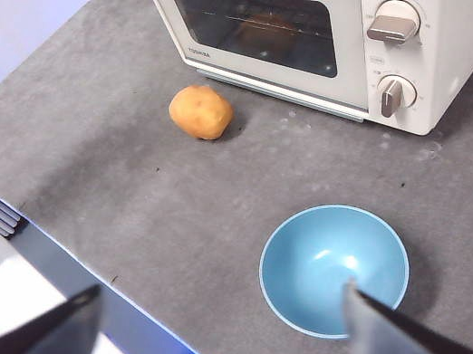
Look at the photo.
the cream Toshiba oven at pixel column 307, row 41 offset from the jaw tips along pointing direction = 331 mm
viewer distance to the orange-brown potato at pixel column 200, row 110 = 497 mm
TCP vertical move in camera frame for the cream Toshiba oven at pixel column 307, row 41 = up
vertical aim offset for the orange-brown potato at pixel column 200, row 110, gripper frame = up 12 mm
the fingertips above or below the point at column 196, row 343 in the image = above
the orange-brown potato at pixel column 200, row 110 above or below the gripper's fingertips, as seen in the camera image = above
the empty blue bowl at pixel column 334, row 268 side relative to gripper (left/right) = right
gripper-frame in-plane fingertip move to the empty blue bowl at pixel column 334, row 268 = right 108 mm; down 119 mm
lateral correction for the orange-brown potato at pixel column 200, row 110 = left
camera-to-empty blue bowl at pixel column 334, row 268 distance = 397 mm
